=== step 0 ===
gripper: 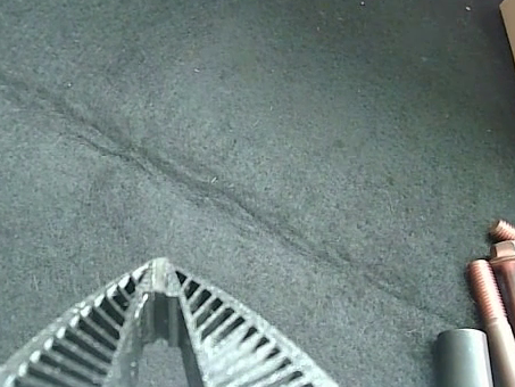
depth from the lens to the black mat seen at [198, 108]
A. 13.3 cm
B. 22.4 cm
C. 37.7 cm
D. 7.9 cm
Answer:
B. 22.4 cm
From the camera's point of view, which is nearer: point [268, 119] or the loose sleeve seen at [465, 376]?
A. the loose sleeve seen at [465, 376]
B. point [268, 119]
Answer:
A. the loose sleeve seen at [465, 376]
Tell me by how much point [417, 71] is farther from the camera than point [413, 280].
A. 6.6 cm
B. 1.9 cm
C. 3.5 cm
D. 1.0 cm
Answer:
A. 6.6 cm
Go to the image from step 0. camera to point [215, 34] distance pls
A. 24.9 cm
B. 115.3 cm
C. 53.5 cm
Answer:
A. 24.9 cm
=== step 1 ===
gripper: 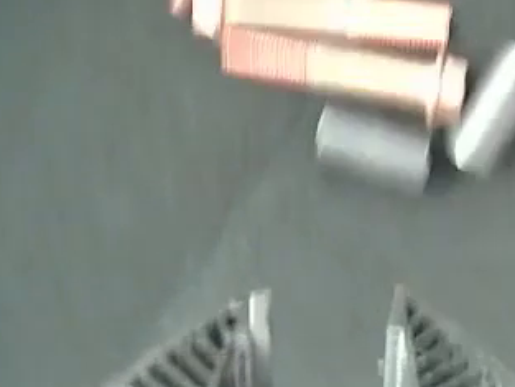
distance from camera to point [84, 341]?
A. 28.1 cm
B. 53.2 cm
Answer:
A. 28.1 cm
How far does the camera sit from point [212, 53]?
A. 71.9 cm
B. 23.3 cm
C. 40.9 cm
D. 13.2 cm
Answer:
B. 23.3 cm
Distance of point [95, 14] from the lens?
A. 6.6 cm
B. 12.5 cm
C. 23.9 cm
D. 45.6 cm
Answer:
C. 23.9 cm
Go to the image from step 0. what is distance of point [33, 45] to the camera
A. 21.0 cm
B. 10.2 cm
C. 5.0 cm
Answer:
A. 21.0 cm
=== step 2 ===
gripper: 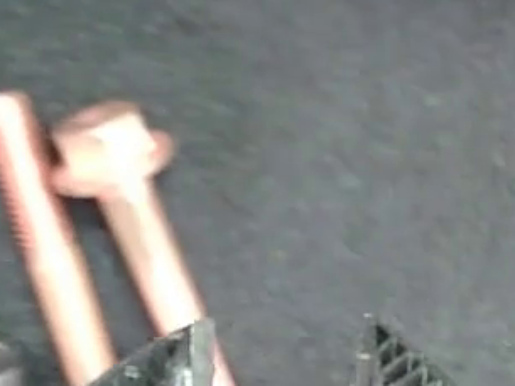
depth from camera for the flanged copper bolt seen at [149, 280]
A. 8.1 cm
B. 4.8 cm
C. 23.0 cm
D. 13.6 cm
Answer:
D. 13.6 cm
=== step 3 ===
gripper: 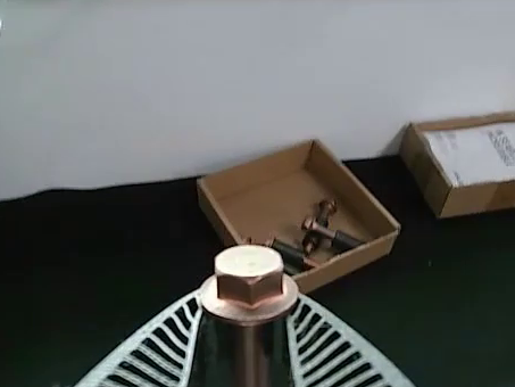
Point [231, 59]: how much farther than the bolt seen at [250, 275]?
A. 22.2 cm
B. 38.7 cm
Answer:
B. 38.7 cm
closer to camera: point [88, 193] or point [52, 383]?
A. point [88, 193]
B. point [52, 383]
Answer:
B. point [52, 383]
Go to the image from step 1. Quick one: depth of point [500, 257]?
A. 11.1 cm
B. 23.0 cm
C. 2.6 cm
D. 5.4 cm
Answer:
B. 23.0 cm
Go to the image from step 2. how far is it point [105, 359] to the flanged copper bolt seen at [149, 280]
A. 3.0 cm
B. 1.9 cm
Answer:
B. 1.9 cm
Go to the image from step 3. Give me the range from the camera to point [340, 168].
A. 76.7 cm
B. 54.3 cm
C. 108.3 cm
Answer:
B. 54.3 cm
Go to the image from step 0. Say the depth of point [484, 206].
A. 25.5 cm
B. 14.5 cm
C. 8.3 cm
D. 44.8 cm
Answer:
A. 25.5 cm
